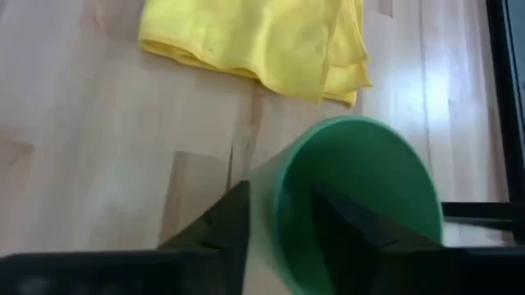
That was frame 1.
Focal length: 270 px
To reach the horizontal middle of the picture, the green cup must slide left.
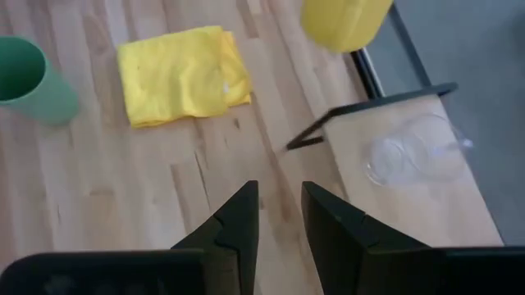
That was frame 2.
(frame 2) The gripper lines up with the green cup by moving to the left.
